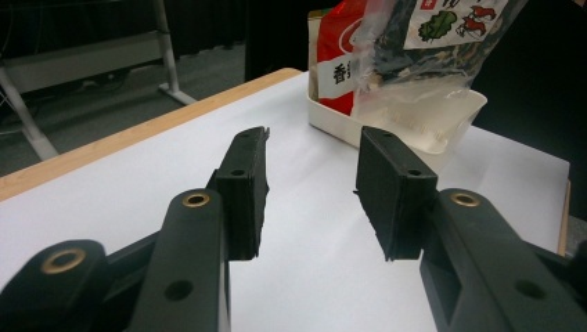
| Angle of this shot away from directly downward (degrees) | 51 |
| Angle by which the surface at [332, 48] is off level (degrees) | 84 |
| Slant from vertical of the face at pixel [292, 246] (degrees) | 90 |
